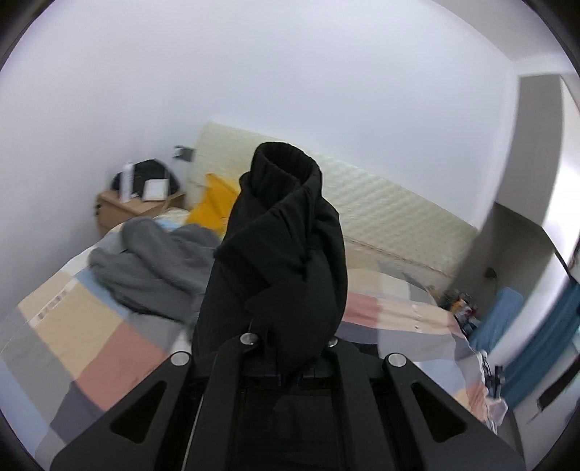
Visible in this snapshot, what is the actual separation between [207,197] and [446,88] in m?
1.489

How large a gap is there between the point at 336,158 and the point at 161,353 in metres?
1.106

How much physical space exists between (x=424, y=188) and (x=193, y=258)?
3.921 feet

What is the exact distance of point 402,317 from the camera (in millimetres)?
797

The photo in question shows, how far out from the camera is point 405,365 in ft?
0.197

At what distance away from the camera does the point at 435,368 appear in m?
0.580

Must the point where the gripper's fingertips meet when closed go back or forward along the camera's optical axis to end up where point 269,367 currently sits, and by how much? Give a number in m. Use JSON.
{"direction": "back", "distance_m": 0.060}

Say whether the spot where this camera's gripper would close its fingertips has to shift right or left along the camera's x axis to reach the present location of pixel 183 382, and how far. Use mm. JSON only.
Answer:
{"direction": "left", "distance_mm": 32}

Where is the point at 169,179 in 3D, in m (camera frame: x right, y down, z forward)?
(-0.710, -0.357, 1.179)

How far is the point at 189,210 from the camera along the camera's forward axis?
1184 mm

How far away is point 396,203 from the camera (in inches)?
41.55

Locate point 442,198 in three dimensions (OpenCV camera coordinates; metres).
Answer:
(0.909, -0.239, 1.062)

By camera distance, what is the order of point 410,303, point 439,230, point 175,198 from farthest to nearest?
point 175,198 → point 439,230 → point 410,303

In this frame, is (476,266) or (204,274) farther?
(476,266)

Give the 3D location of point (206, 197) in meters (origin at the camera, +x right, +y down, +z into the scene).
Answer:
(-0.388, -0.200, 1.018)

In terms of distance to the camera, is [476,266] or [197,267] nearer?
[197,267]

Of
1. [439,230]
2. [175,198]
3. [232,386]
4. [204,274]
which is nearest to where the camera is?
[232,386]

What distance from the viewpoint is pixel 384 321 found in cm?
76.3

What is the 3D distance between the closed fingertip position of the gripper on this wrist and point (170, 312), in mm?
516

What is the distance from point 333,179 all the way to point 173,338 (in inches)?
37.69

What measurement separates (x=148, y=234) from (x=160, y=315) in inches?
10.90

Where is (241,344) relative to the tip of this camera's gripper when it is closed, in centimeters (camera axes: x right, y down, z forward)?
(-1.7, 0.5, -5.4)

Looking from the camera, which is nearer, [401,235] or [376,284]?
[376,284]

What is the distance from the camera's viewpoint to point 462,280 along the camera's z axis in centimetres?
115.4

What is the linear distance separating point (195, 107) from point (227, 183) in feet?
1.884

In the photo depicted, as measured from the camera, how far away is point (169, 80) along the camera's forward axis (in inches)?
39.83

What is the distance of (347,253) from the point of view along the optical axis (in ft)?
3.564
